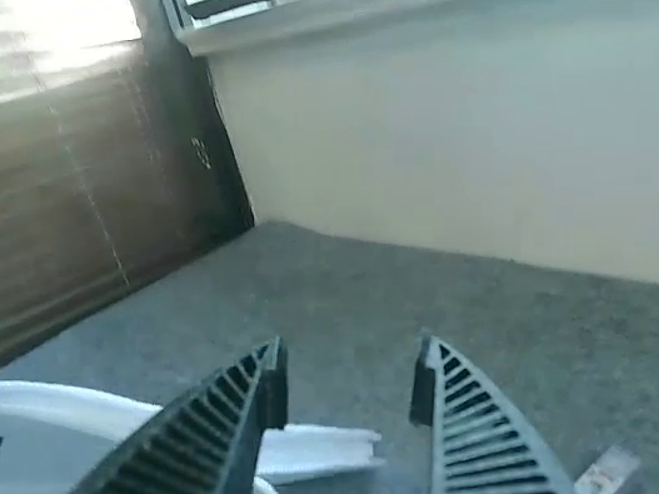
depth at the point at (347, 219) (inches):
27
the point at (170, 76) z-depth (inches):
27
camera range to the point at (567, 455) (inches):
12
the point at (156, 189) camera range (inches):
28
